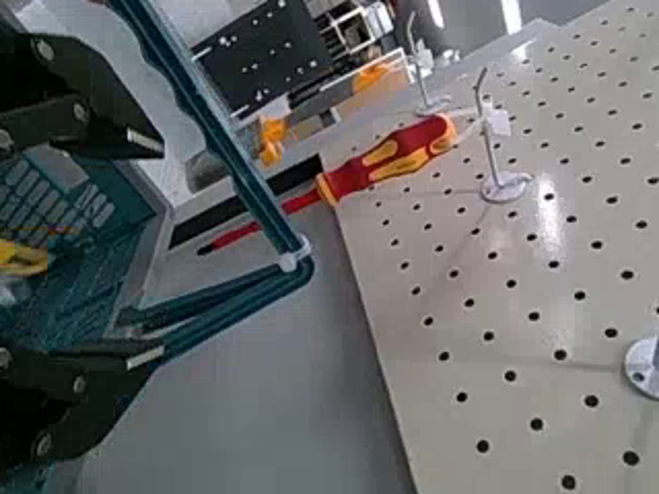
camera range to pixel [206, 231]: 562 mm.
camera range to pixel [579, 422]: 206 mm.
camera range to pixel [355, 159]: 304 mm.
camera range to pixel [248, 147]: 457 mm.
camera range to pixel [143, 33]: 154 mm.
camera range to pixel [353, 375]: 318 mm.
